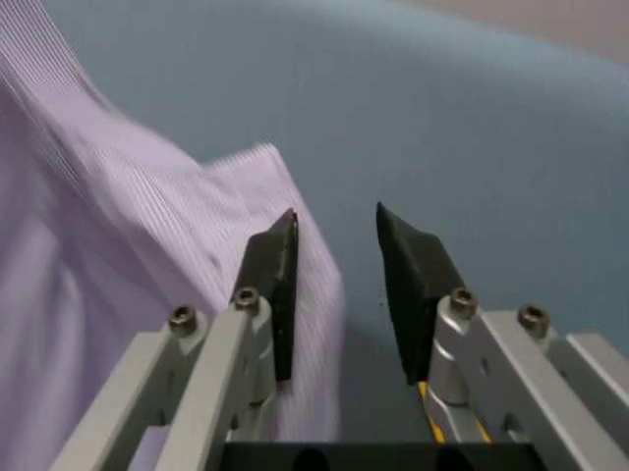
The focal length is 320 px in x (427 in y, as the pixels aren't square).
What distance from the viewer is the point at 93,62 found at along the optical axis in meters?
0.635
